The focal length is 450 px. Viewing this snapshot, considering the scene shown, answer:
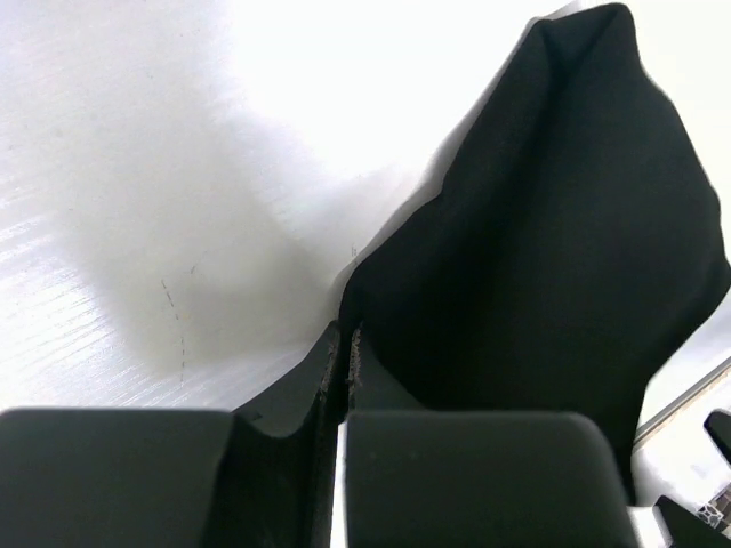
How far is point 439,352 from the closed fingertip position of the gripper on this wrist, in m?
0.043

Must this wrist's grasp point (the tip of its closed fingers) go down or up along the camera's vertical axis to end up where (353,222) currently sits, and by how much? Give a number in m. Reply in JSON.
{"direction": "up", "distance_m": 0.033}

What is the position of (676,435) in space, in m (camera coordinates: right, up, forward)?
(0.292, -0.147, 0.416)

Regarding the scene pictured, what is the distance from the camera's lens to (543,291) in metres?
0.185

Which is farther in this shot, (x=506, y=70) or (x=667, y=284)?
(x=667, y=284)

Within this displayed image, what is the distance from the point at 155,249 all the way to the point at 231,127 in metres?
0.035

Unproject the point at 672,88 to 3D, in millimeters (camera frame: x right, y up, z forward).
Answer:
(117, 73, 169)

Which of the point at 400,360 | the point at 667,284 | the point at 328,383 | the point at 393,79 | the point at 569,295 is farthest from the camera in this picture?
the point at 667,284

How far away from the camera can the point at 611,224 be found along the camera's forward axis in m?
0.186

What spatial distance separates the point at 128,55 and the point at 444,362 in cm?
14.1

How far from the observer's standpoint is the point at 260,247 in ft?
0.399

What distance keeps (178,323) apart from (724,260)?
0.300 metres

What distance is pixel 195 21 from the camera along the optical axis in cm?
8.9

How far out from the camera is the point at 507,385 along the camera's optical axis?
0.669 feet

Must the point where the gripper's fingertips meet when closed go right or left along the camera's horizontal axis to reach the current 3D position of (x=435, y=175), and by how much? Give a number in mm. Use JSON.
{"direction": "right", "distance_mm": 28}

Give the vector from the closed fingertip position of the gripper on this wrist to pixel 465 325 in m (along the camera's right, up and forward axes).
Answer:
(0.044, -0.002, 0.023)

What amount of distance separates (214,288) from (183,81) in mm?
52

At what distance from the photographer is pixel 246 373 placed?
14.1 centimetres

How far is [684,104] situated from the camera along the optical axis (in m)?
0.177

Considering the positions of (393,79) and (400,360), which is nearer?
(393,79)

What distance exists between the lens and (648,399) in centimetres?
34.1

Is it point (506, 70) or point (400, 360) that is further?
point (400, 360)

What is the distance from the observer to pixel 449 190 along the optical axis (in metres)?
0.140

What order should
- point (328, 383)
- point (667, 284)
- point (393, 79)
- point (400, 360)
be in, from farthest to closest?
point (667, 284) > point (400, 360) > point (393, 79) > point (328, 383)

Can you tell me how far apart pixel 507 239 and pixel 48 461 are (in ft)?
0.496

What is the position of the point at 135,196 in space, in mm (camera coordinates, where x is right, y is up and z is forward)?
(-52, 18, 100)

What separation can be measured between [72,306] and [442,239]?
0.104 m
